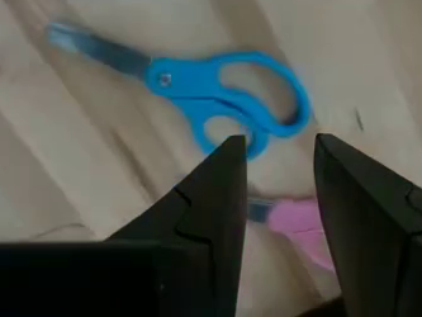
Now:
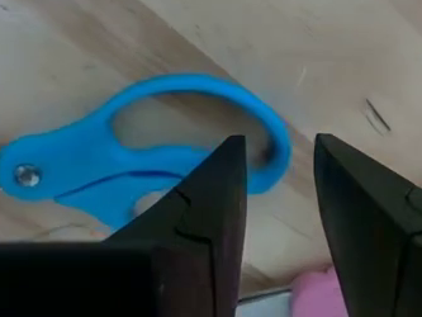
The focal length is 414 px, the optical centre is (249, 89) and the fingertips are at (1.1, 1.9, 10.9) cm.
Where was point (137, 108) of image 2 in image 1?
[235, 65]
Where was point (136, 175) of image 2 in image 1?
[219, 102]
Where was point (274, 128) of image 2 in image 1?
[303, 103]
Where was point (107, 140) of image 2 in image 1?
[212, 76]
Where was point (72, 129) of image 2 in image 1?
[197, 65]
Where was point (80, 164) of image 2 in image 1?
[194, 83]
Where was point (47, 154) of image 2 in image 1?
[178, 72]
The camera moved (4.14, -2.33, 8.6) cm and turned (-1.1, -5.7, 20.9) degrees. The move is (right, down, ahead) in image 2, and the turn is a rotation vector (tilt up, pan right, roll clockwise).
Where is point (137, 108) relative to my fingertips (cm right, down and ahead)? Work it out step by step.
Same point in image 1: (235, 65)
Lens distortion: small
Corrected for the turn = (235, 65) rotated by (1.1, 5.7, -20.9) degrees = (266, 56)
Disparity in x = 266 - 137 = 129 px
Pixels from centre = 266 - 249 = 17 px
Depth = (focal length * move right - pixels from centre * move ahead) / disparity = (414 * 4.14 - 17 * 8.6) / 129 = (1713.96 - 146.2) / 129 = 1567.76 / 129 = 12.2 cm
Right of the camera = (x - centre x) * depth / focal length = (137 - 249) * 12.2 / 414 = -3.3 cm
Down from the camera = (y - centre y) * depth / focal length = (108 - 89) * 12.2 / 414 = 0.6 cm
Offset = (right, down, depth) - fingertips = (-3.3, 0.6, 12.2) - (1.1, 1.9, 10.9) = (-4.4, -1.3, 1.3) cm
Between the fingers? no
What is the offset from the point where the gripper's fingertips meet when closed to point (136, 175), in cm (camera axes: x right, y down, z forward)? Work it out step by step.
Same point in image 1: (219, 102)
Lens distortion: small
Corrected for the turn = (219, 102) rotated by (1.1, 5.7, -20.9) degrees = (265, 97)
Disparity in x = 265 - 136 = 129 px
Pixels from centre = 265 - 249 = 16 px
Depth = (focal length * move right - pixels from centre * move ahead) / disparity = (414 * 4.14 - 16 * 8.6) / 129 = (1713.96 - 137.6) / 129 = 1576.36 / 129 = 12.2 cm
Right of the camera = (x - centre x) * depth / focal length = (136 - 249) * 12.2 / 414 = -3.3 cm
Down from the camera = (y - centre y) * depth / focal length = (175 - 89) * 12.2 / 414 = 2.5 cm
Offset = (right, down, depth) - fingertips = (-3.3, 2.5, 12.2) - (1.1, 1.9, 10.9) = (-4.4, 0.6, 1.3) cm
Between the fingers? maybe
